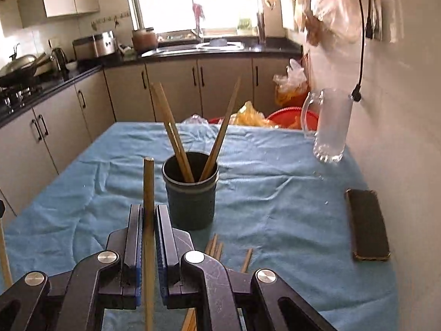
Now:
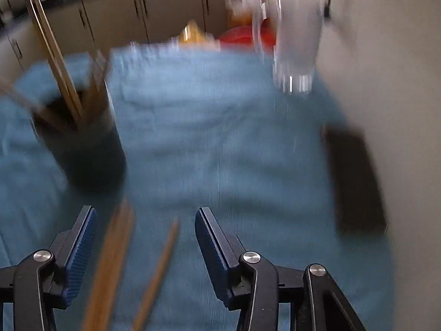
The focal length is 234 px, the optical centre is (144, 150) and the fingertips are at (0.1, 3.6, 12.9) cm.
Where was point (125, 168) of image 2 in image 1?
[212, 211]
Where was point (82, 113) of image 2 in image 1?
[191, 169]
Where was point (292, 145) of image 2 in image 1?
[325, 200]
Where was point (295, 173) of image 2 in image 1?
[326, 218]
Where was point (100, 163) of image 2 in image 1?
[203, 206]
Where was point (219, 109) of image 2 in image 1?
[275, 172]
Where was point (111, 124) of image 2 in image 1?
[215, 181]
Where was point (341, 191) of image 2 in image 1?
[357, 229]
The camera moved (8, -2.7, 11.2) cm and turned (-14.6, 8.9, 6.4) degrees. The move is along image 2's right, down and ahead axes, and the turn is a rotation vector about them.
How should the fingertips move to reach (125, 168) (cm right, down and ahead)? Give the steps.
Same point in image 1: (212, 211)
Lens distortion: too large to triangulate
Depth by eye ≈ 26.6 cm
Right of the camera = (x - centre x) · depth / focal length = (125 - 144) · 26.6 / 234 = -2.2 cm
Down from the camera = (y - centre y) · depth / focal length = (168 - 150) · 26.6 / 234 = 2.0 cm
From the fingertips = (right, down, depth) - fingertips = (-2.2, 2.0, 26.6) - (0.1, 3.6, 12.9) = (-2.3, -1.6, 13.7) cm
If I closed now, would that point be between the fingertips? no
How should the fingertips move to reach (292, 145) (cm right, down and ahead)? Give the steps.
Same point in image 1: (325, 200)
Lens distortion: too large to triangulate
Depth by eye ≈ 25.5 cm
Right of the camera ≈ 18.9 cm
Down from the camera ≈ -0.7 cm
From the fingertips = (right, down, depth) - fingertips = (18.9, -0.7, 25.5) - (0.1, 3.6, 12.9) = (18.8, -4.3, 12.6) cm
If I closed now, would that point be between the fingertips? no
